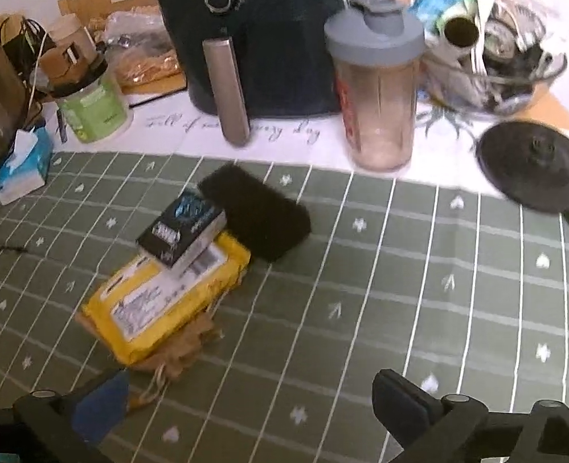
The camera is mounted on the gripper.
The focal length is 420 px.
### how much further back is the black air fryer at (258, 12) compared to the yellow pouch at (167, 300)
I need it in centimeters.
~5.9 cm

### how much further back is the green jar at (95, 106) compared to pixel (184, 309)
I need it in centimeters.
~20.1 cm

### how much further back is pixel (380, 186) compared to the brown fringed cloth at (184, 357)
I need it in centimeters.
~10.1 cm

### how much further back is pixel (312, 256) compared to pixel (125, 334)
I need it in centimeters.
~6.2 cm

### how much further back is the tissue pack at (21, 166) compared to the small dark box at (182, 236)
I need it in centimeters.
~19.0 cm

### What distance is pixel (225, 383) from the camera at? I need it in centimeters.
~34.5 cm

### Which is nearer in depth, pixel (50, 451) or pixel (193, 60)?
pixel (50, 451)

